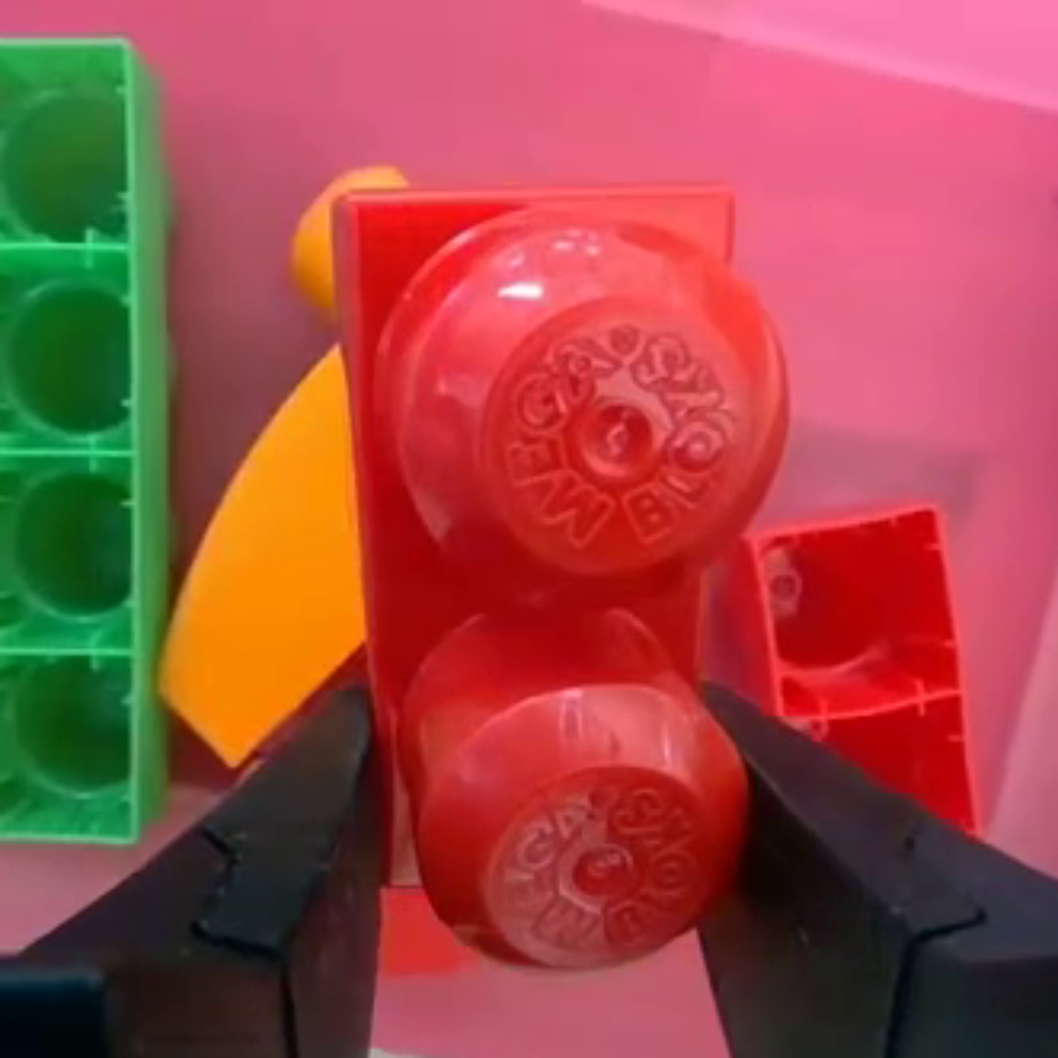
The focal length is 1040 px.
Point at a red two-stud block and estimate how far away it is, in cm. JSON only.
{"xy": [557, 334], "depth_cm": 7.4}
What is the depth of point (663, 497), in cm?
7.7
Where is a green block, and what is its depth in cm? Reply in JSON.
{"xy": [52, 196], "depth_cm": 16.9}
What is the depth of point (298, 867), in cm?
6.8
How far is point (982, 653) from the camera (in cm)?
20.8
